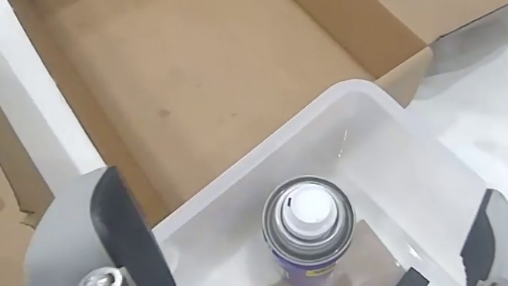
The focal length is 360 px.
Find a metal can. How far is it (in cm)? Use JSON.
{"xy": [307, 216], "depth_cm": 14.7}
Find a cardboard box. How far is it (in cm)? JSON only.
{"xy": [189, 0], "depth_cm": 34.3}
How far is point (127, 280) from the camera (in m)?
0.090
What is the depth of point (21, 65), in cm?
31.3
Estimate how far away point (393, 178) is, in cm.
23.3
